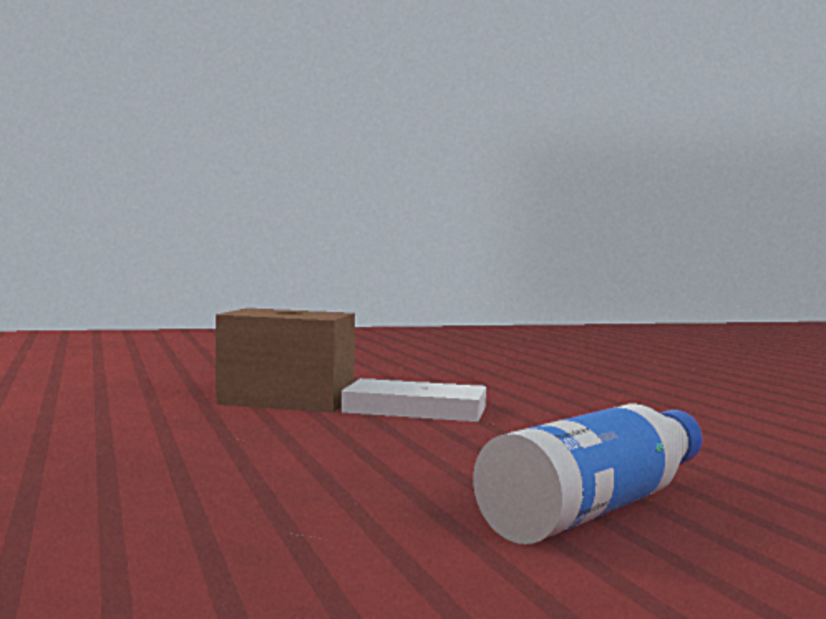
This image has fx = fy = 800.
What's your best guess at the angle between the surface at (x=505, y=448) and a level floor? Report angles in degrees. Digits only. 90
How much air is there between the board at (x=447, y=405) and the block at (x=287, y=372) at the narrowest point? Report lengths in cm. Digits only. 0.5
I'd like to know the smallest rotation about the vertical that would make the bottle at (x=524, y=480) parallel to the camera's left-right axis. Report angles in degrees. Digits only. 45
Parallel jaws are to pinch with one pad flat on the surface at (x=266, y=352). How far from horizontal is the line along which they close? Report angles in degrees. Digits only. 0
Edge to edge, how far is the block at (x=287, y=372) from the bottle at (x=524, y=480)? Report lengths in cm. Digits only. 22.4
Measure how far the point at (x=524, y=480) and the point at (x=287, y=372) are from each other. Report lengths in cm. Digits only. 29.3
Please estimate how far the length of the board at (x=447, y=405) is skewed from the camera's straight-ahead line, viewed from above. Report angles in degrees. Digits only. 80
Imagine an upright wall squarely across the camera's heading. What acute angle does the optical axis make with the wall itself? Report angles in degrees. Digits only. 85
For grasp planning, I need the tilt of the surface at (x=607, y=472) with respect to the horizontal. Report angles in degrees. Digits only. 76
